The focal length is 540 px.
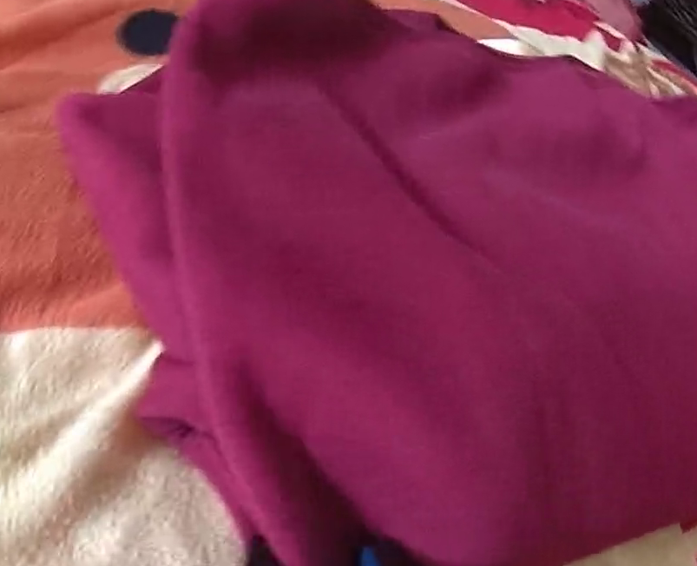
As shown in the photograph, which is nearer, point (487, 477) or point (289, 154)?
point (487, 477)

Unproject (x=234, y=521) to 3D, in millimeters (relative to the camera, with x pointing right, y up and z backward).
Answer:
(-28, -58, -120)

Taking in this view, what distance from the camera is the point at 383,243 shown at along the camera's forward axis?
13.5 cm

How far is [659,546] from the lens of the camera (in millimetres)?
156

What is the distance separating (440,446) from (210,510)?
0.200 ft

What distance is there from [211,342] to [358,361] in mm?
33

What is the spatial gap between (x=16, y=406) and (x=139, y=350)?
3.9cm

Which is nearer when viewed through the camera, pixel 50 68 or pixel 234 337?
pixel 234 337

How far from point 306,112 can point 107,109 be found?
7.0cm

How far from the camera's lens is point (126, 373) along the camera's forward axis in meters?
0.136

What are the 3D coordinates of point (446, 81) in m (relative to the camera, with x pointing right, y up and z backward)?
(0.040, 0.085, -0.207)

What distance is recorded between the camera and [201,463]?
12.5cm

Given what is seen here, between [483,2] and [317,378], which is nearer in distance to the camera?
[317,378]

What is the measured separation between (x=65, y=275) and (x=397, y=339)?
10.3 centimetres

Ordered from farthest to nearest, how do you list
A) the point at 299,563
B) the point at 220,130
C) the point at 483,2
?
the point at 483,2 > the point at 220,130 > the point at 299,563

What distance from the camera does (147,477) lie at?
122mm

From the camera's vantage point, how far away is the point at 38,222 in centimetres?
15.4

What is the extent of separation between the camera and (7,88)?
0.186 metres

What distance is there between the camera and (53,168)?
17.0cm

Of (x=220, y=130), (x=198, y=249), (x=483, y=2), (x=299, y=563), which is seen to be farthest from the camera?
(x=483, y=2)

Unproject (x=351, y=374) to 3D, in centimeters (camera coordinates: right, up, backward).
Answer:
(0.1, -2.0, -11.5)

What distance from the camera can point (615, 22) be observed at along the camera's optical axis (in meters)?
0.818

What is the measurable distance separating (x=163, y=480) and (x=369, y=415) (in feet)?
0.188
